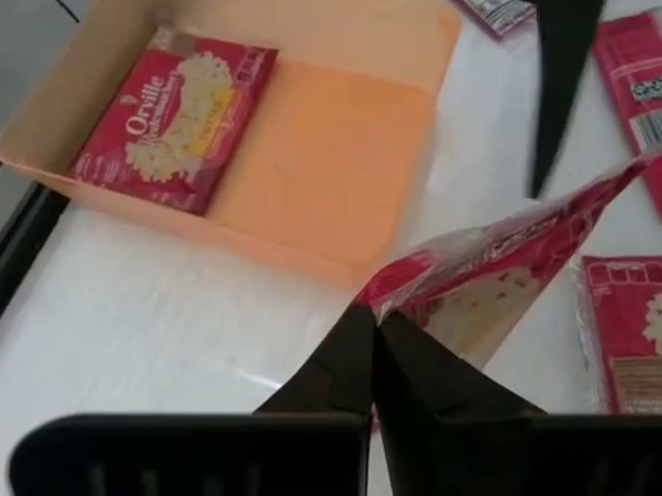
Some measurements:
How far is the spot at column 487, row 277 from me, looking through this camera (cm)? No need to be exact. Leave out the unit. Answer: 12
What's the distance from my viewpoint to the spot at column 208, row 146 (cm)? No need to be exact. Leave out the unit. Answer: 32
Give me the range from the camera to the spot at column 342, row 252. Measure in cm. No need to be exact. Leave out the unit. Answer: 29
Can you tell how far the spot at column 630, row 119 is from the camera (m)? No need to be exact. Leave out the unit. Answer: 0.30
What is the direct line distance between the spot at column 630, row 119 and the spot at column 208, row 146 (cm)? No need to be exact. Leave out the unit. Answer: 29
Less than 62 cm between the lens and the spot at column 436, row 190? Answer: Yes.
